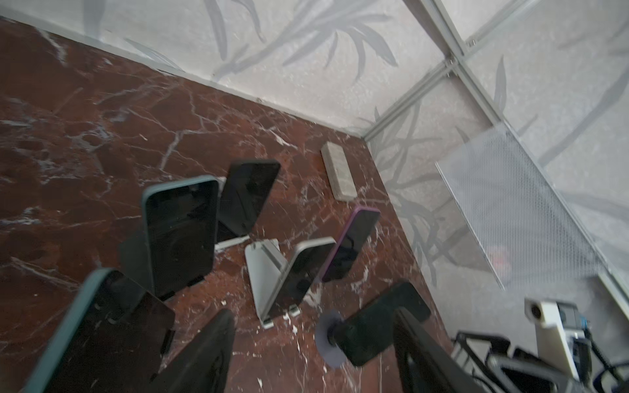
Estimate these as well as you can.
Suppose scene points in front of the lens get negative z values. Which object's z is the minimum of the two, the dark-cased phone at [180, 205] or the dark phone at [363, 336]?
The dark phone.
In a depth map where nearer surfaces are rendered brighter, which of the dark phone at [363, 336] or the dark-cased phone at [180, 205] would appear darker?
The dark phone.
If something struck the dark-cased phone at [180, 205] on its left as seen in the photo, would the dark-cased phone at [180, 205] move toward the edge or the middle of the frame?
The middle.
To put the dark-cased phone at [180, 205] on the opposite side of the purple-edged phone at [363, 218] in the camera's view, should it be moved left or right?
Right.
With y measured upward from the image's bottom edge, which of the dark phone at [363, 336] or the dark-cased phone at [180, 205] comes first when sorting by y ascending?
The dark phone.
